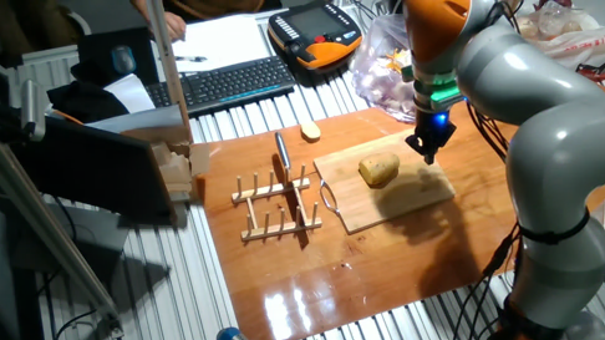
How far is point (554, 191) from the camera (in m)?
0.798
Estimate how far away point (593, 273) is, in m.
0.883
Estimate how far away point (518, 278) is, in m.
0.965
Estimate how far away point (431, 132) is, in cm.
125.9
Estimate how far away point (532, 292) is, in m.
0.929
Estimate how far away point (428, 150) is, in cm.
130.1
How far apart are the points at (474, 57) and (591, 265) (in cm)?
38.2
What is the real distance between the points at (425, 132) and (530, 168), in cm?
48.7
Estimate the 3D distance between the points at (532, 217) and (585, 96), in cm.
19.6
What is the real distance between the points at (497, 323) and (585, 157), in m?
0.349
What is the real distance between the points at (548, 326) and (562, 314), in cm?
3.0
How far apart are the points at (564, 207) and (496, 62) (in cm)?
26.0
